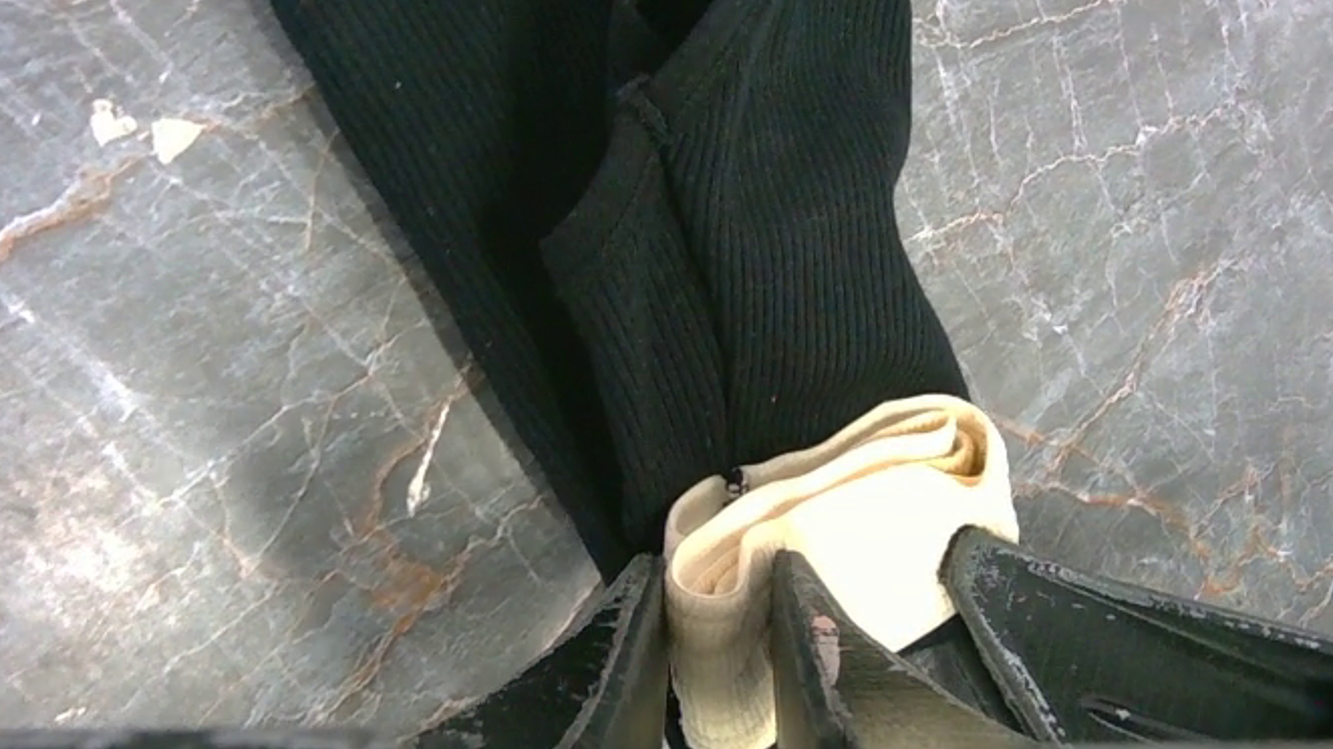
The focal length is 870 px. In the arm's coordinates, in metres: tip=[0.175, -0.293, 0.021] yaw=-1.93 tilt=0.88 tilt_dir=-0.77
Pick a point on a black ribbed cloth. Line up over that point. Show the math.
Black ribbed cloth: at (629, 139)
Spot straight below the gripper: (716, 574)
Gap right in the picture ≈ -0.012 m
Gap up in the picture ≈ 0.072 m
Picture right, in the arm's axes = (cos(yaw), sin(yaw)) = (cos(-1.93), sin(-1.93)) = (-0.352, -0.936)
Picture up, in the arm's axes = (-sin(yaw), cos(yaw)) = (0.936, -0.352)
Move = gap right · picture right + gap up · picture up = -0.012 · (-0.352, -0.936) + 0.072 · (0.936, -0.352) = (0.072, -0.014) m
Target = tip + move = (0.175, -0.293) + (0.072, -0.014) = (0.247, -0.307) m
Length of the move = √(0.072² + (-0.014)²) = 0.073 m
Lined up before the move (within 0.02 m)? 0.073 ≥ 0.02, so no
